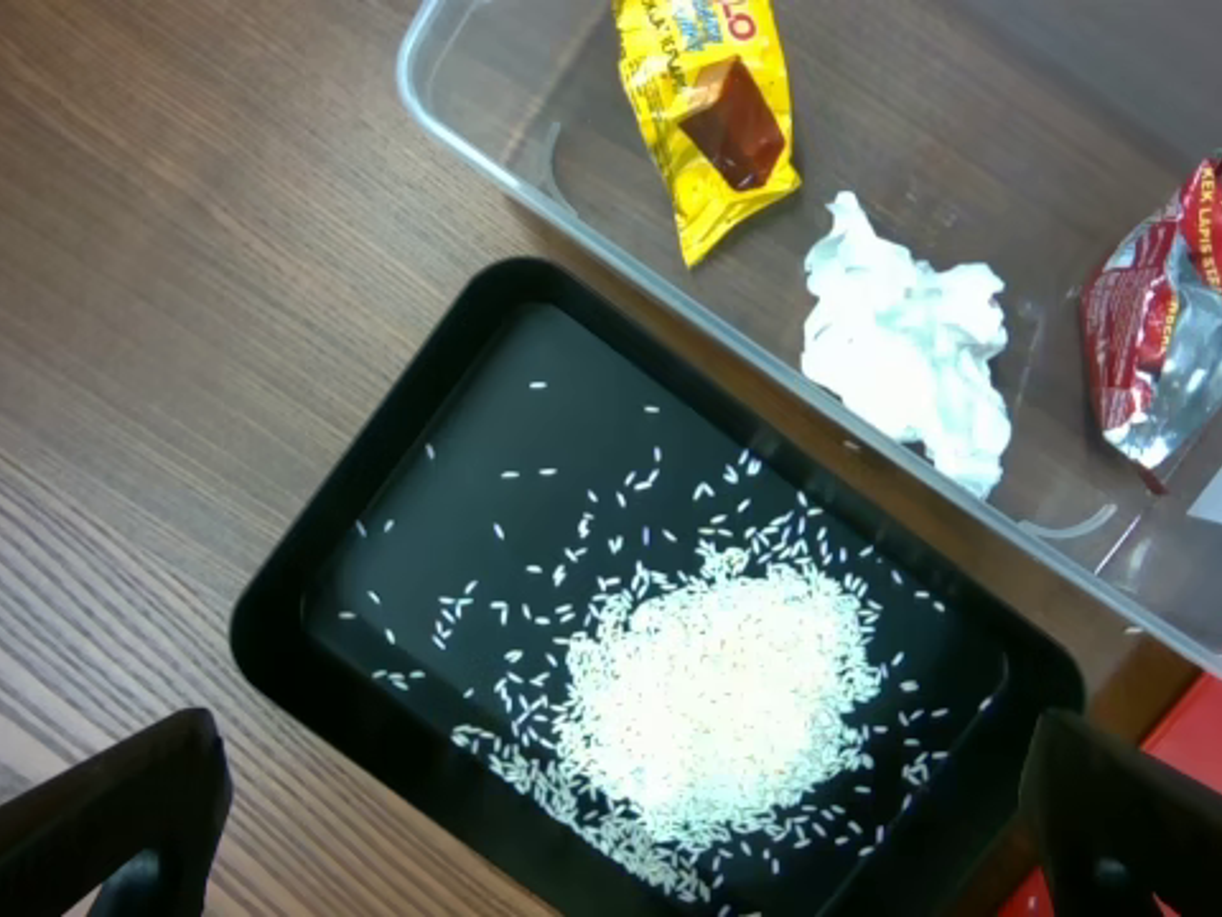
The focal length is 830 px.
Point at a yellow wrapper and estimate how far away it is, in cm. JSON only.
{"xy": [701, 52], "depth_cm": 27.2}
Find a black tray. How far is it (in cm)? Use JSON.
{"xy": [390, 543], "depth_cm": 33.4}
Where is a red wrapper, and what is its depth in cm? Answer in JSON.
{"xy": [1172, 294], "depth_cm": 27.7}
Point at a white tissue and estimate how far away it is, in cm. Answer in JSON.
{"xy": [905, 322], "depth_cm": 29.6}
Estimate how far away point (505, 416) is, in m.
0.331
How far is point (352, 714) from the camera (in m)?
0.331
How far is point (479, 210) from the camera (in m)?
0.330
